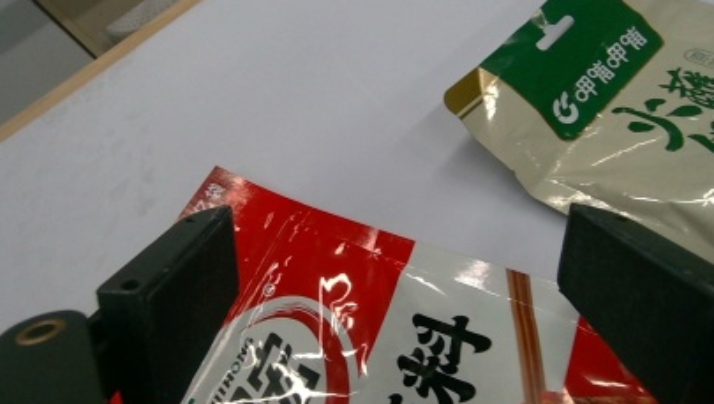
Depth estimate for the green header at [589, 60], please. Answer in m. Looks like 0.160 m.
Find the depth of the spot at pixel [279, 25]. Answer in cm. I'd estimate 27.1 cm.
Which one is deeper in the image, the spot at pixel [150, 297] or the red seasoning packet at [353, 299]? The more distant is the red seasoning packet at [353, 299].
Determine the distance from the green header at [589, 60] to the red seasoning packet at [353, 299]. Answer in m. Looks like 0.139 m.
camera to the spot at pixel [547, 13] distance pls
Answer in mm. The depth is 166 mm.
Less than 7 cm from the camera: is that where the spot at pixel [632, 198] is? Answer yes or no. no
